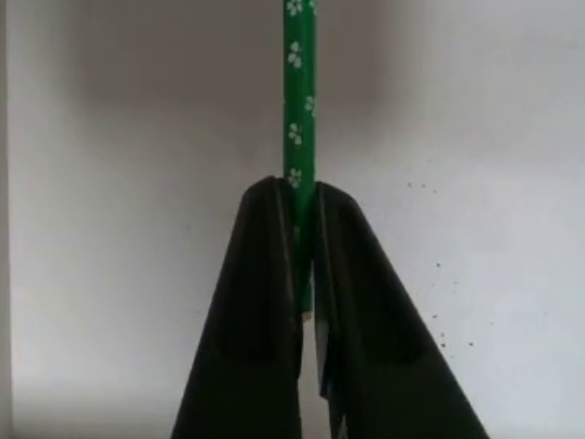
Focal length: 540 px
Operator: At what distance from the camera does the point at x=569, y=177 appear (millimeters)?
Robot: 195 millimeters
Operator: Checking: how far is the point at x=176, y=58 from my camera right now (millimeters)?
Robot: 171 millimeters
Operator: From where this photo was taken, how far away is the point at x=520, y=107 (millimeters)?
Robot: 187 millimeters
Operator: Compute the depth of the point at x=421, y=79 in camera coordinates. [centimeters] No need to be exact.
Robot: 18 centimeters
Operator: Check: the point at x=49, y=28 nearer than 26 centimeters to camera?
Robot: yes
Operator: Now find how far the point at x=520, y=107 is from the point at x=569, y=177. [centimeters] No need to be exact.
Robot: 3 centimeters
